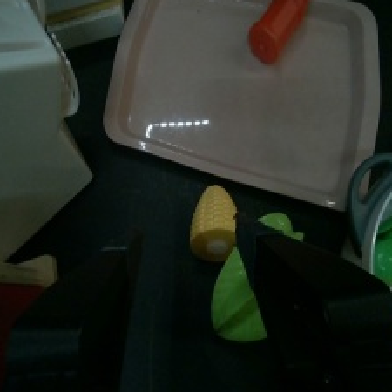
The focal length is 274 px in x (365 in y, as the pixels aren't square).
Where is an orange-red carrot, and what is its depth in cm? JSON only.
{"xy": [284, 13], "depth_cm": 22.1}
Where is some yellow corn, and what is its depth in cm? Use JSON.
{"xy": [213, 225], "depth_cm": 17.3}
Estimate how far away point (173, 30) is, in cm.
25.7
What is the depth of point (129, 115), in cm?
23.9
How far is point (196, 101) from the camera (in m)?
0.239
